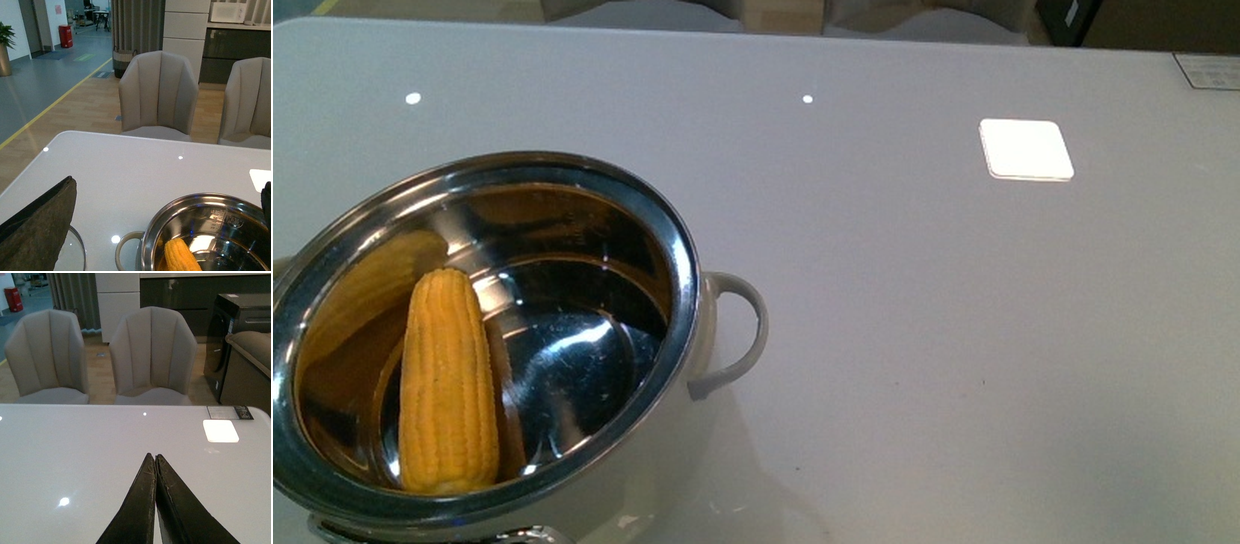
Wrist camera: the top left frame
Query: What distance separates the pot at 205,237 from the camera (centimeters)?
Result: Approx. 39 cm.
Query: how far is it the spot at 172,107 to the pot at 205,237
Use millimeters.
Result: Approx. 1144 mm.
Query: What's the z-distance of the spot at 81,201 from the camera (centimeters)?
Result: Approx. 57 cm.
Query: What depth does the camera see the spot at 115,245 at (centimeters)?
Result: Approx. 46 cm.
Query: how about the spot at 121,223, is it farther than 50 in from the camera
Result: No.
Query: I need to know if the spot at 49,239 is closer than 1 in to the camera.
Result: No.
